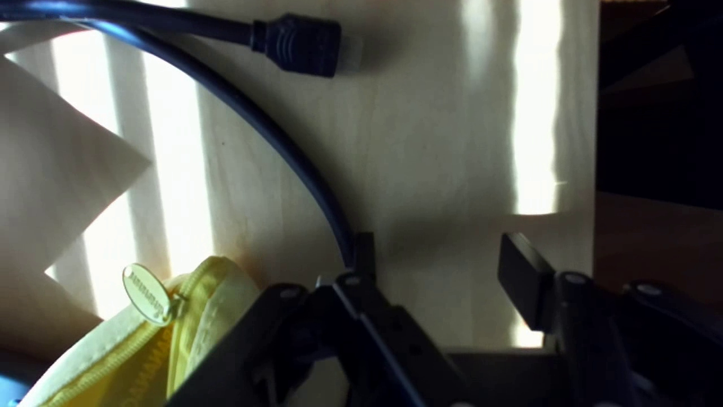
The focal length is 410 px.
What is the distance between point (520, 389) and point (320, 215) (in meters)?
0.106

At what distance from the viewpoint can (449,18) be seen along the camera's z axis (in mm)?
169

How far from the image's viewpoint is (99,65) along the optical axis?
6.02 inches

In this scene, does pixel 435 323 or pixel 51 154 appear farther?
pixel 435 323

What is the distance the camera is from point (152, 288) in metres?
0.145

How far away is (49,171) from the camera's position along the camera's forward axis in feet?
0.511

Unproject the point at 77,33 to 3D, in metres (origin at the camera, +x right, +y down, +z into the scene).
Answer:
(-0.104, -0.063, 0.151)

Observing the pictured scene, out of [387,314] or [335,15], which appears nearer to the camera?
[387,314]

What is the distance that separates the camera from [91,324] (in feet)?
0.544

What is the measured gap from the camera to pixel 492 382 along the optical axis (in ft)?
0.285

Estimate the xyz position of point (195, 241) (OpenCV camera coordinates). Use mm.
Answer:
(-68, 14, 167)

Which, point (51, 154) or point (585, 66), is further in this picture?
point (585, 66)

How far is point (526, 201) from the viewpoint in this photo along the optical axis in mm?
186

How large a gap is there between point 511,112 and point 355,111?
0.222 feet

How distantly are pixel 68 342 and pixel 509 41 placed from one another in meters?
0.218

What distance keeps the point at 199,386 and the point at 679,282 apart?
1.294 metres

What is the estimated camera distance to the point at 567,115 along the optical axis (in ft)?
0.599

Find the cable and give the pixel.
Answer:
(282,144)
